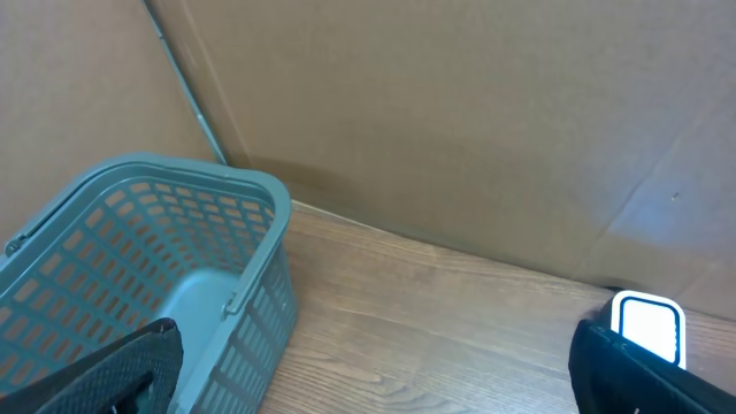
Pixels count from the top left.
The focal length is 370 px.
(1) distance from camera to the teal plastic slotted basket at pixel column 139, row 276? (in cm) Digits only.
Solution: 58.3
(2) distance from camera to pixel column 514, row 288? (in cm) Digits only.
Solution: 64.7
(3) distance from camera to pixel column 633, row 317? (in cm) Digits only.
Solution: 51.6
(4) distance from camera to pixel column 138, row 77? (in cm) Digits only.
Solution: 63.6
